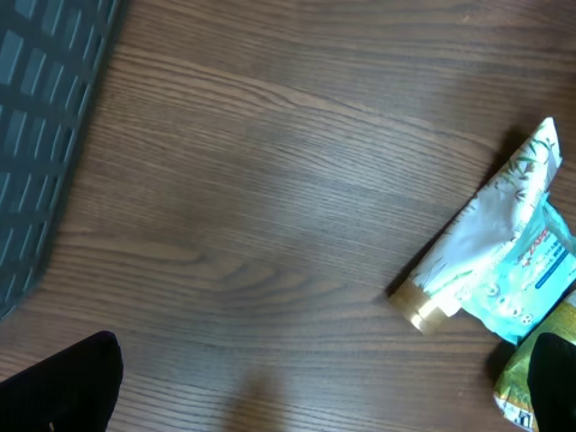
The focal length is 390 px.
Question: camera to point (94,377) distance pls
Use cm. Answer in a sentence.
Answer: From the viewpoint of this photo, point (94,377) is 9cm away.

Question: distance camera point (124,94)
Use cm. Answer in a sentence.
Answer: From the lens, point (124,94) is about 35cm away.

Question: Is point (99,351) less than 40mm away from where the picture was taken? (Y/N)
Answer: N

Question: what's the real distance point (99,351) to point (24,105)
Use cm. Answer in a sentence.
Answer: The distance of point (99,351) from point (24,105) is about 21cm.

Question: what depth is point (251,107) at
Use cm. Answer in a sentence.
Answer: The z-distance from the camera to point (251,107) is 35cm.

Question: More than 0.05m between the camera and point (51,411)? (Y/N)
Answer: Y

